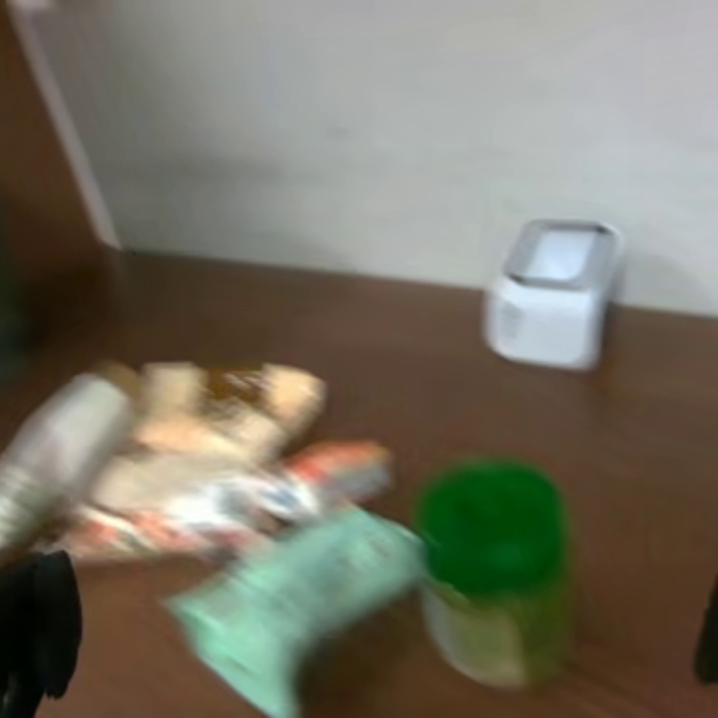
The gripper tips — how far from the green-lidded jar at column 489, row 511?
0.199 metres
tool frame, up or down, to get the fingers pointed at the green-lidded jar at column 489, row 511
down
